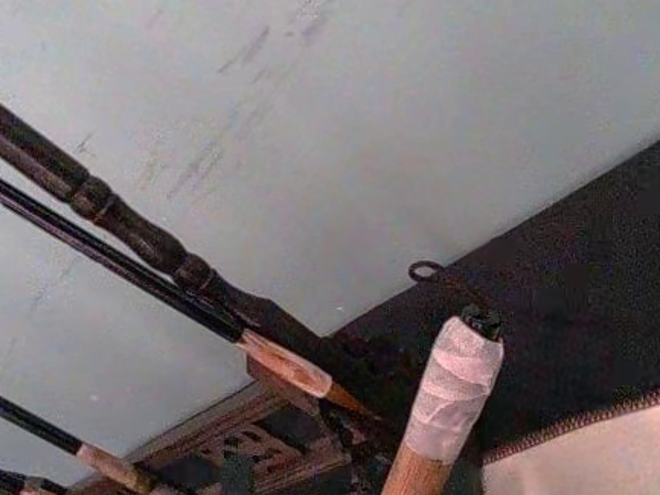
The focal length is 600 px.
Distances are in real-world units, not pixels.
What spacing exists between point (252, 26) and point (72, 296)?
0.922 feet

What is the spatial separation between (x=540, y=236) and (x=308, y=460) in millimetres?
179

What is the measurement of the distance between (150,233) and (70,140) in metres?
0.218

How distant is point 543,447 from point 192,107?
0.257 meters

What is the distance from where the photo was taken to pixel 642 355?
0.244 meters

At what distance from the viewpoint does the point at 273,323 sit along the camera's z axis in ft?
0.698

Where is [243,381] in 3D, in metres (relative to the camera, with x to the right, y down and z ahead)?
(-0.077, 0.119, 0.522)

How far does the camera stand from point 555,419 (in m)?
0.256

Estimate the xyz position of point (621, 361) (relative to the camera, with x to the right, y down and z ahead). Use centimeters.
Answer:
(12.2, 4.8, 25.0)

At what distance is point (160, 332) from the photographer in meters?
0.496

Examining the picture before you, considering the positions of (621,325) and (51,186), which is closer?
(51,186)

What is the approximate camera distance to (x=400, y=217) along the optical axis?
1.248 feet

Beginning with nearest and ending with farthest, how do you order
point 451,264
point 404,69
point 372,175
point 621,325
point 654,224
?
point 621,325, point 654,224, point 404,69, point 372,175, point 451,264

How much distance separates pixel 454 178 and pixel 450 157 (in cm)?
1.5

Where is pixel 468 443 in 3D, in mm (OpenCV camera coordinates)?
(63, 89, 267)

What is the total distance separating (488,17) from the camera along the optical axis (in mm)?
296

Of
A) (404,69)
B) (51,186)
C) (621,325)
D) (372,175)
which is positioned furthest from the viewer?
(372,175)

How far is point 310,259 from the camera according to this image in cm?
41.5

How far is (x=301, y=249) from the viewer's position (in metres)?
0.410

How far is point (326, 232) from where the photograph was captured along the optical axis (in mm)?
398

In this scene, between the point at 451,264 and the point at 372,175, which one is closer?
the point at 372,175

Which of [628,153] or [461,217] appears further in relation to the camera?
[461,217]

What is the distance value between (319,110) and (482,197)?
110mm
